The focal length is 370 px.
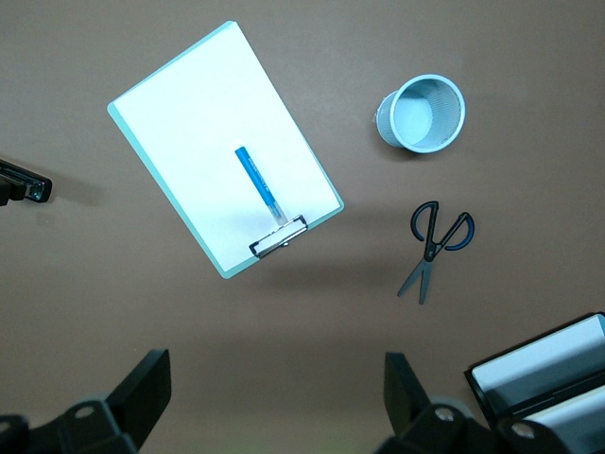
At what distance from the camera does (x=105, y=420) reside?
0.104 m

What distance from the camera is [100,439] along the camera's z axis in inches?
3.73

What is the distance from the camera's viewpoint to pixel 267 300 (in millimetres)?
585

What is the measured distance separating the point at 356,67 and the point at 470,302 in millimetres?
399

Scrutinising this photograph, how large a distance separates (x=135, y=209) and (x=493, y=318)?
0.591 metres

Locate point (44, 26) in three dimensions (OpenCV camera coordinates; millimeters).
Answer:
(-362, -282, 506)

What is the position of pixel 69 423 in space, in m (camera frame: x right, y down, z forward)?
(-0.066, 0.054, 0.101)

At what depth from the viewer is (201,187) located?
1.798 ft

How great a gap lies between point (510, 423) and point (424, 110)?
483mm

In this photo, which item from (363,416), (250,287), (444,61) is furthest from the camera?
(363,416)

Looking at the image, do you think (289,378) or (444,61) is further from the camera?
(289,378)

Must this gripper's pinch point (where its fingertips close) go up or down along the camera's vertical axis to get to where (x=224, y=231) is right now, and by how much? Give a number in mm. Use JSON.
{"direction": "up", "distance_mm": 56}

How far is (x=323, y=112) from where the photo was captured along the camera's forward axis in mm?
525

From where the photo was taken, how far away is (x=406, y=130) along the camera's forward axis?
522 mm

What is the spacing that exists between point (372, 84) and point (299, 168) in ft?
0.518

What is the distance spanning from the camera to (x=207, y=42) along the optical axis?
50.6 centimetres

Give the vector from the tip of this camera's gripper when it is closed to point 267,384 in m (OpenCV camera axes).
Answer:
(-0.051, 0.203, 0.452)

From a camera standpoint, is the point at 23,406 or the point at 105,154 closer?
the point at 105,154

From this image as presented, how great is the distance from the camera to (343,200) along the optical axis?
55.1cm

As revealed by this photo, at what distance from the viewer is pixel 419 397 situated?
0.115m

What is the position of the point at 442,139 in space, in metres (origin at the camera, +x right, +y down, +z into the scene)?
(0.173, -0.112, 0.456)

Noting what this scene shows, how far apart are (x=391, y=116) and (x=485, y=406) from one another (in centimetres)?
48.5

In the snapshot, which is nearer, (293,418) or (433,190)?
(433,190)

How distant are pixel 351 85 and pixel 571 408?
529 millimetres

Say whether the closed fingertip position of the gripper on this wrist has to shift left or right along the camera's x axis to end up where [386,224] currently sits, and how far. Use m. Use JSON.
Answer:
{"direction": "right", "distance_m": 0.135}

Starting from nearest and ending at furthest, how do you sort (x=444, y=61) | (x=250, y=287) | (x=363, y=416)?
(x=444, y=61) < (x=250, y=287) < (x=363, y=416)

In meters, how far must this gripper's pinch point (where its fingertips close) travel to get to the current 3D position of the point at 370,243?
0.417
